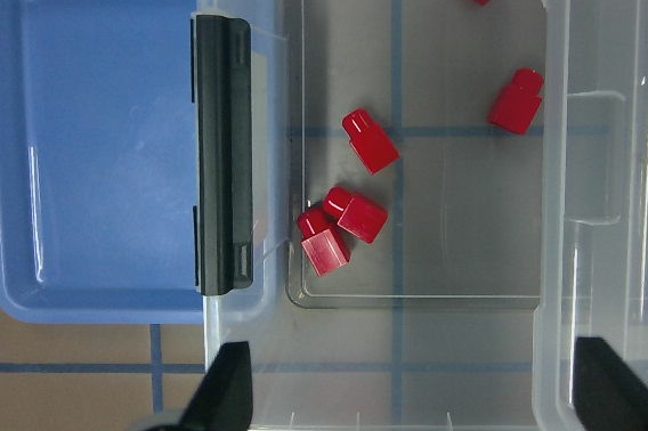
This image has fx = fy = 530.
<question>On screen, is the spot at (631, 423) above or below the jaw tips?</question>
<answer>below</answer>
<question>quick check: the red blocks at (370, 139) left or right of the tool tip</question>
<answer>left</answer>
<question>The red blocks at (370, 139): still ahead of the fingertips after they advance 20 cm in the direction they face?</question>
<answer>yes</answer>
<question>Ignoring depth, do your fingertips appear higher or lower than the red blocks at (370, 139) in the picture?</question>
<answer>lower</answer>
